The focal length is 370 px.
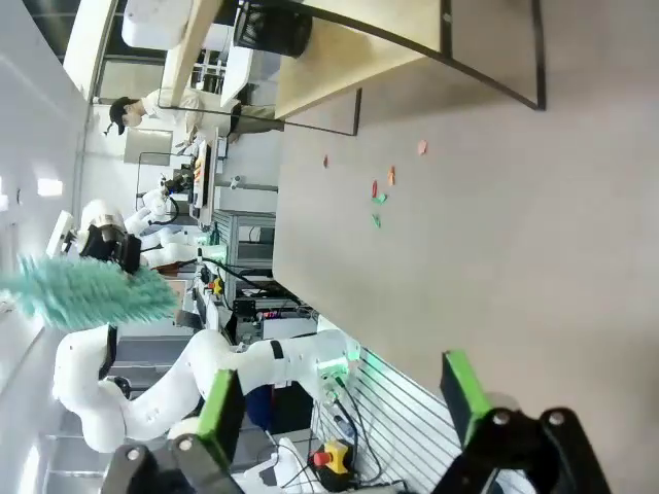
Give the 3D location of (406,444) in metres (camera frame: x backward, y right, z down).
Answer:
(-0.731, 0.168, 0.417)

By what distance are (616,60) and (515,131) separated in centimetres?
14.8

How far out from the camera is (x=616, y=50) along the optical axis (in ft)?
0.783

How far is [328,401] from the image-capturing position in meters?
0.938

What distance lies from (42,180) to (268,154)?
2.552m

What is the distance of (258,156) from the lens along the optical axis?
4083mm

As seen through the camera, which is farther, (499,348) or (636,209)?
(499,348)

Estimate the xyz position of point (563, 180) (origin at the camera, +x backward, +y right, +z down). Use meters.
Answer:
(-0.314, 0.234, -0.074)

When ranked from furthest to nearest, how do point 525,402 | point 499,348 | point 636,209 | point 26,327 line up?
point 26,327 > point 499,348 > point 525,402 > point 636,209

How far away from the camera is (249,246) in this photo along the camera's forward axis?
2.748 meters

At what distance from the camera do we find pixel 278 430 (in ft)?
7.503

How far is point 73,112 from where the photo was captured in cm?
389.3

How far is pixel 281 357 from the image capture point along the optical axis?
34.56 inches

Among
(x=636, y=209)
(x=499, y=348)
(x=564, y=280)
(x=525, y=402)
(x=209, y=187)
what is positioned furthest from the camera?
(x=209, y=187)

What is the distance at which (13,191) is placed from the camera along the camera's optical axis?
7.671 feet

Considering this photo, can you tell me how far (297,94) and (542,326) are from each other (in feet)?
1.471

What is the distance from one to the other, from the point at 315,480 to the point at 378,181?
2.735 feet

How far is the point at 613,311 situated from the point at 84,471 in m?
3.862

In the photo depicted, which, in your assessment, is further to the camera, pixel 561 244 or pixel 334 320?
pixel 334 320

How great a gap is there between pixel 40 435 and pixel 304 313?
2.990 metres

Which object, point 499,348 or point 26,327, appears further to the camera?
point 26,327

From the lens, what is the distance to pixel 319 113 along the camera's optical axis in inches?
31.97

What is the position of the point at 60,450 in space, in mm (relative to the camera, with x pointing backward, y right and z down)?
(-2581, -2658, 1928)
